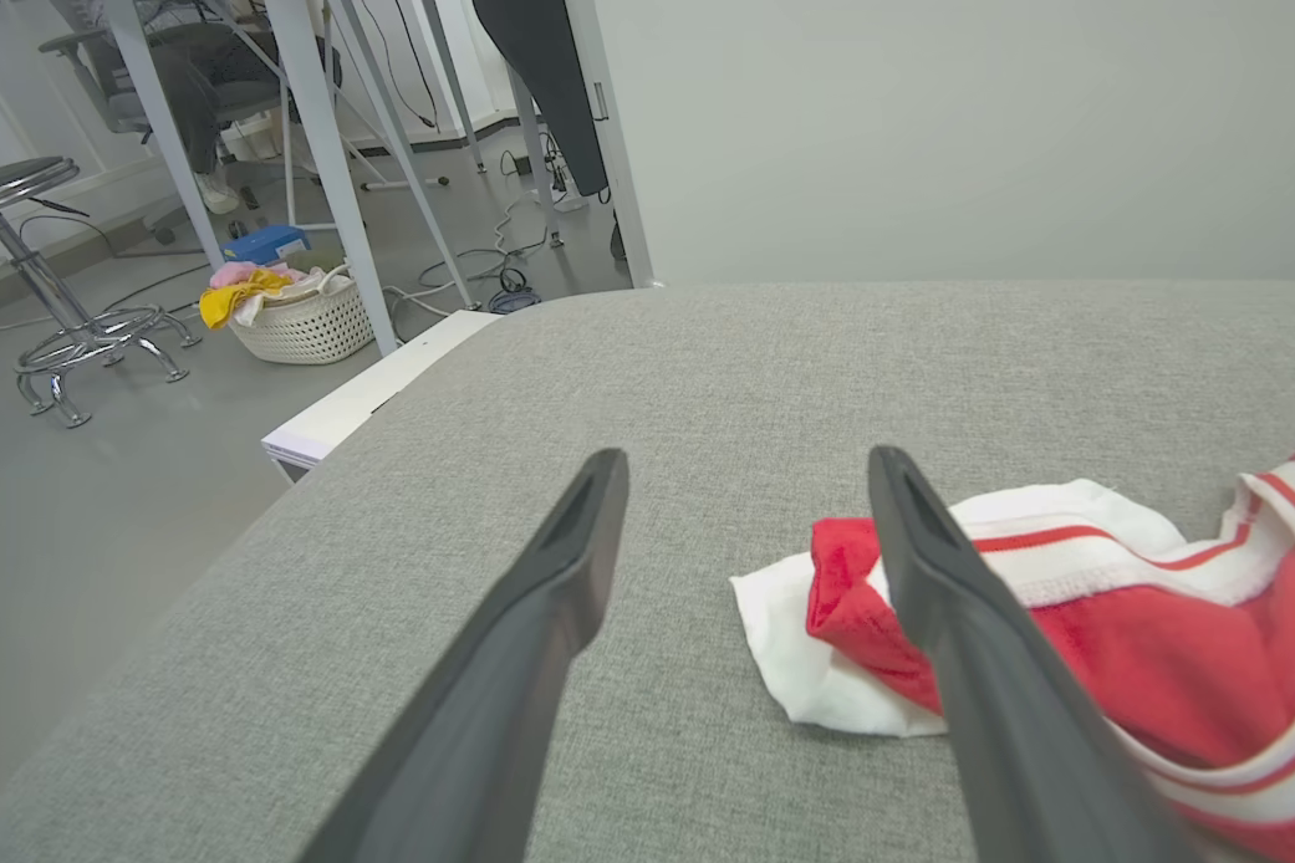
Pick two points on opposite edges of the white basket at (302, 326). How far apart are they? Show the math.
Physical size ≈ 13.3 cm
Endpoints: (290, 301), (320, 363)
Size in pixels = √((320 - 290)² + (363 - 301)²) = 69 px
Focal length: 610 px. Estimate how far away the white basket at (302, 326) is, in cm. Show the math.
Depth = focal length × physical size / size in pixels = 610 × 13.3 / 69 = 117.6 cm
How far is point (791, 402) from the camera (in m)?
0.28
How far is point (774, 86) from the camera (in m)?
0.55
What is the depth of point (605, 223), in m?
1.76
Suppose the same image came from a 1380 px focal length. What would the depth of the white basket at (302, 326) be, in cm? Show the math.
Depth = focal length × physical size / size in pixels = 1380 × 13.3 / 69 = 266.0 cm
